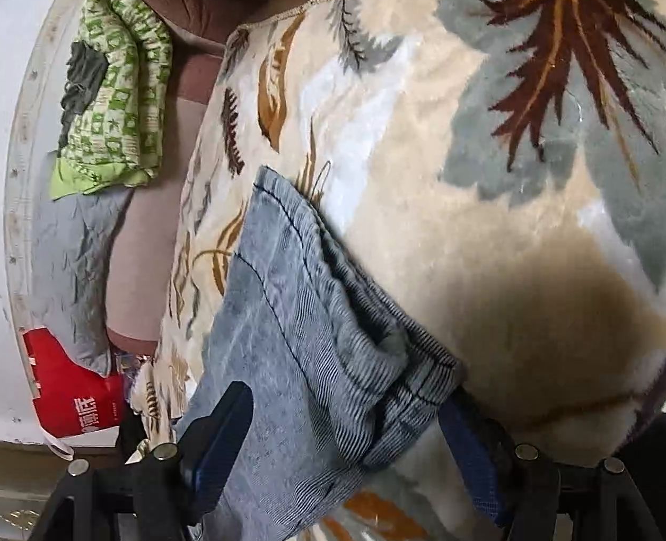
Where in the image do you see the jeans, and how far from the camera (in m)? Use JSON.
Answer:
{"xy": [295, 339], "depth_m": 0.165}

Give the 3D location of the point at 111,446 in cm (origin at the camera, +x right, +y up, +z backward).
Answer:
(-112.1, -84.2, -117.1)

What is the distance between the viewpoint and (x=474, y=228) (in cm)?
10.1

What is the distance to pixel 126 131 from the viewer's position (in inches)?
18.52

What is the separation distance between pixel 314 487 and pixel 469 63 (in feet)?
0.68

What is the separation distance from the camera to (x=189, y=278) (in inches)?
17.95

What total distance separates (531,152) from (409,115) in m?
0.06

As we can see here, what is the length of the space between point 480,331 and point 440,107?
88 millimetres

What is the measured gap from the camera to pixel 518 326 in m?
0.09

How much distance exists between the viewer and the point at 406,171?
12.8cm

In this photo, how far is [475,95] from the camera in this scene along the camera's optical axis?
0.10 metres

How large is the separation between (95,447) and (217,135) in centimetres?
160.8

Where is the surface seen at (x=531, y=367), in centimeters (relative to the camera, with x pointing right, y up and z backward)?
(6.0, -2.9, -8.3)

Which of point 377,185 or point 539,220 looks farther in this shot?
point 377,185

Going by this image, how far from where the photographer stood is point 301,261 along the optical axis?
0.538 feet

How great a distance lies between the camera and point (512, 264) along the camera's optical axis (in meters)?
0.09

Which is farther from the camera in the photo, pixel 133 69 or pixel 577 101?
pixel 133 69
